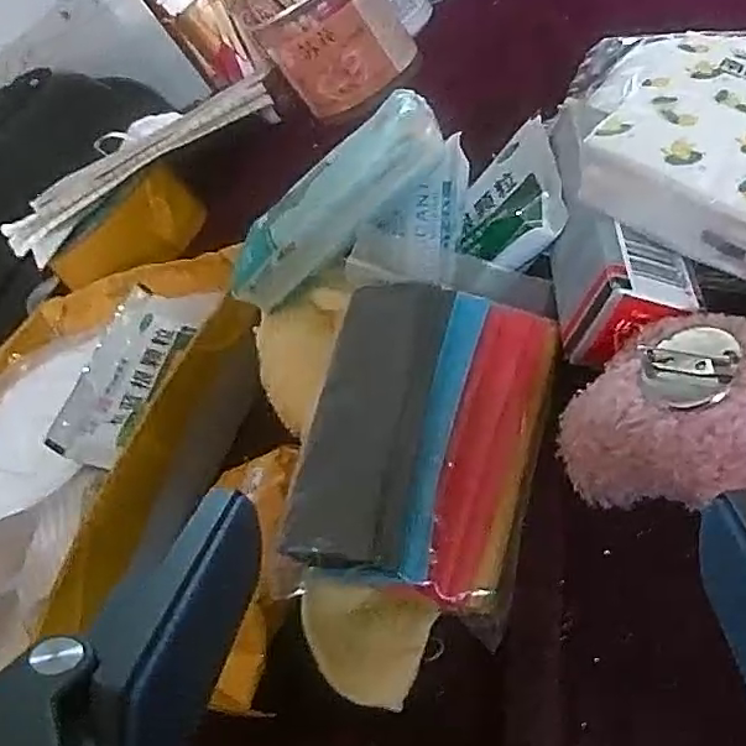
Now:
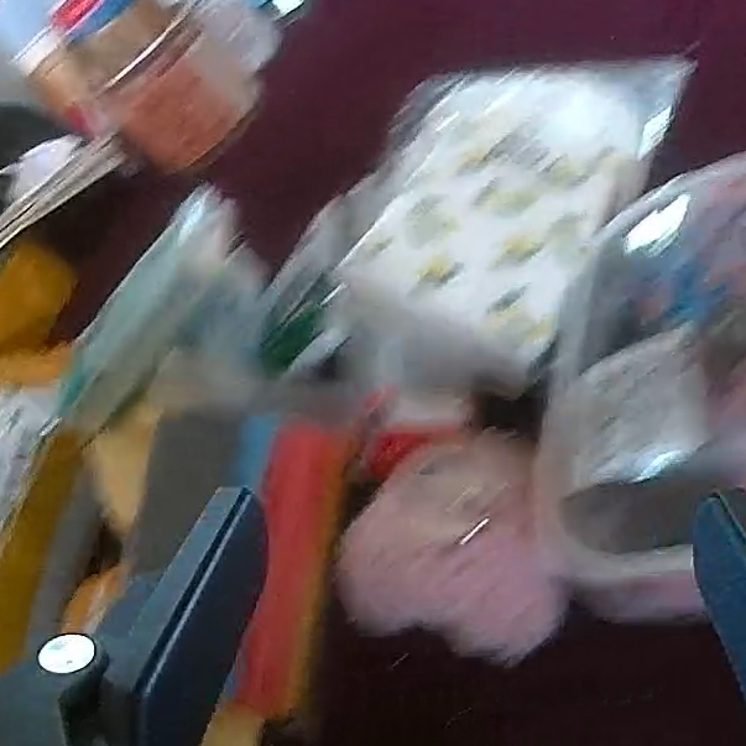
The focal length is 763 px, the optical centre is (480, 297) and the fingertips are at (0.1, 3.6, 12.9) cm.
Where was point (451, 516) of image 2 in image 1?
[695, 382]
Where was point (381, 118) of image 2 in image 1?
[556, 74]
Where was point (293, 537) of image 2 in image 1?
[499, 419]
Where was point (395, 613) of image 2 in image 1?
[625, 483]
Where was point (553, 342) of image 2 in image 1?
out of view
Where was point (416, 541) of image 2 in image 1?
[653, 409]
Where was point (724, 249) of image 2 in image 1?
out of view
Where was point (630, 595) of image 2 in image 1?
out of view
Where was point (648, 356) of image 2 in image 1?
out of view
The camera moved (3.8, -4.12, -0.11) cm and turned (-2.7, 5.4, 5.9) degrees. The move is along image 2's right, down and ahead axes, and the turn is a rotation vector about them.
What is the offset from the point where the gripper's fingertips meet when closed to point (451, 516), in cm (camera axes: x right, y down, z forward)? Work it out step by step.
In image 1: (695, 382)
Lens distortion: small
With the camera's turn undone = (695, 382) rotated by (2.7, -5.4, -5.9) degrees = (624, 326)
Parallax in y = 326 - 516 = -190 px
Pixels from centre = 326 - 297 = 29 px
Depth = (focal length * move down - pixels from centre * move ahead) / parallax = (763 * (-4.12) - 29 * (-0.11)) / (-190) = (-3143.56 - (-3.19)) / (-190) = -3140.37 / (-190) = 16.5 cm
Right of the camera: about -0.6 cm
Down from the camera: about 4.9 cm
Offset = (right, down, depth) - fingertips = (-0.6, 4.9, 16.5) - (0.1, 3.6, 12.9) = (-0.7, 1.3, 3.6) cm
Would closing now pinch that exact spot? no
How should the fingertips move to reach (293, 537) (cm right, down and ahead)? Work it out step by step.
In image 1: (499, 419)
Lens distortion: too large to triangulate
Depth by eye: about 18.5 cm
Right of the camera: about -4.8 cm
Down from the camera: about 6.2 cm
Offset = (right, down, depth) - fingertips = (-4.8, 6.2, 18.5) - (0.1, 3.6, 12.9) = (-4.9, 2.6, 5.6) cm
Would closing now pinch that exact spot? no
